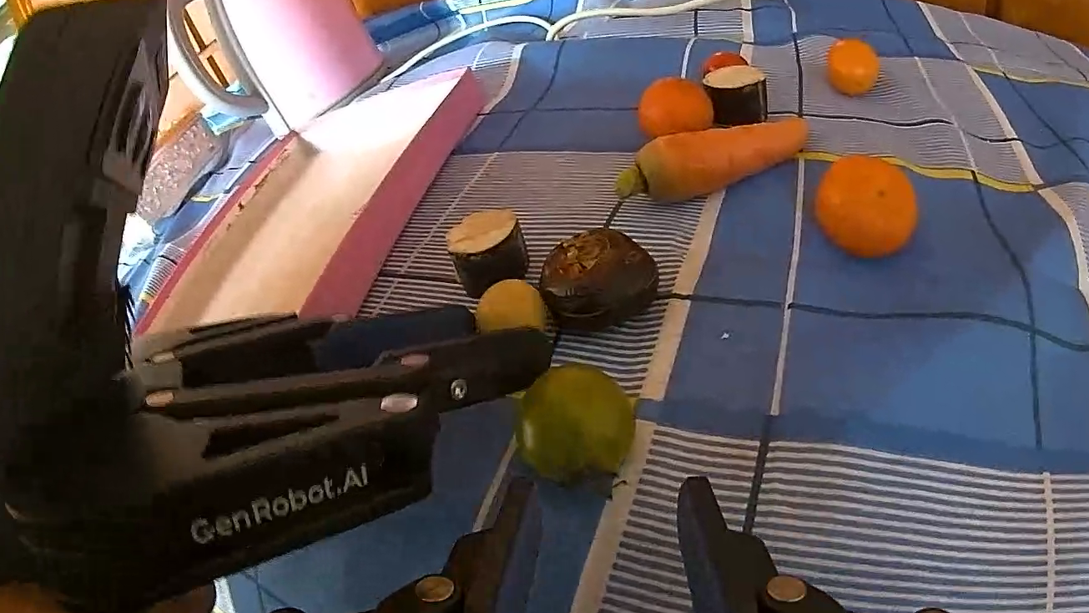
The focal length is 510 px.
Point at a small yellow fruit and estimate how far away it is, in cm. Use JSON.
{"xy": [510, 303], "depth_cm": 16.7}
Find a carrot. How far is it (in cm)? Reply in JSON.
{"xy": [682, 164], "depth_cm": 19.9}
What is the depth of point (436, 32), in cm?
49.3
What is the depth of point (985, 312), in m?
0.141
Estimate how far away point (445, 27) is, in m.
0.489
